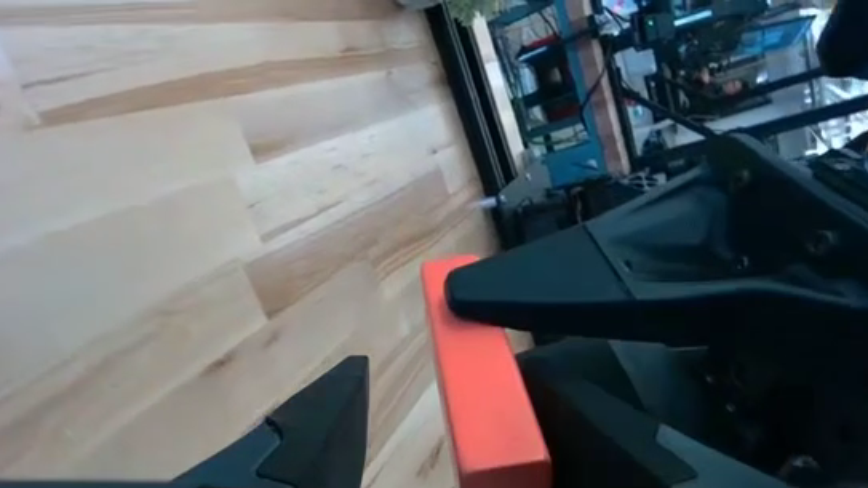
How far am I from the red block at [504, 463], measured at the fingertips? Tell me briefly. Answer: Straight-line range from the fingertips to the red block at [504, 463]: 28 millimeters.
